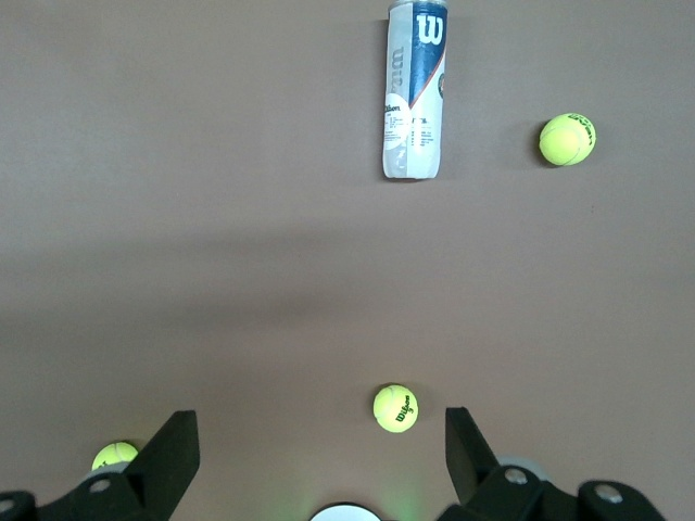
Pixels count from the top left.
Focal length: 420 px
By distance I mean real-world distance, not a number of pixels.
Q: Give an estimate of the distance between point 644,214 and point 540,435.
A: 380 mm
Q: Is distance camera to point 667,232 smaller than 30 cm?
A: no
